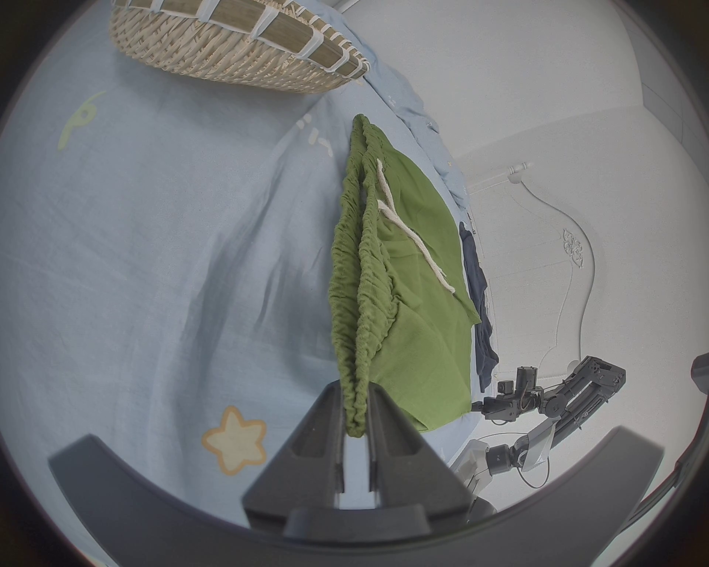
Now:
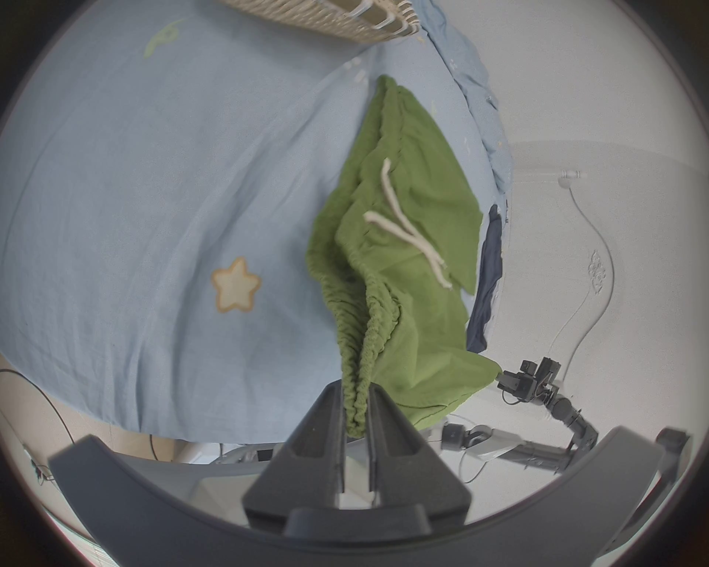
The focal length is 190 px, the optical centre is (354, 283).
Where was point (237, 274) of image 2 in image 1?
[232, 429]
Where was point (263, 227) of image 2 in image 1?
[247, 360]
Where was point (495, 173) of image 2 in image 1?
[452, 193]
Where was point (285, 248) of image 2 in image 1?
[281, 374]
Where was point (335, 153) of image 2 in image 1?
[310, 231]
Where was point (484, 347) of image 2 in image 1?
[496, 361]
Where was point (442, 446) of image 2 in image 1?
[490, 472]
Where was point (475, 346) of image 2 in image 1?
[488, 363]
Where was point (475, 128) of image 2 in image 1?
[424, 156]
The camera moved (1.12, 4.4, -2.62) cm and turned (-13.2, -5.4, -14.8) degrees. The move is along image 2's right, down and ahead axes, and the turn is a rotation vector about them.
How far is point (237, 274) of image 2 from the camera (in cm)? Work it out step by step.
Match in image 1: (232, 429)
Lens distortion: too large to triangulate
Depth ≈ 11.7 cm
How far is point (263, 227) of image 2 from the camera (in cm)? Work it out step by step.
Match in image 1: (247, 360)
Lens distortion: too large to triangulate
Depth ≈ 12.4 cm
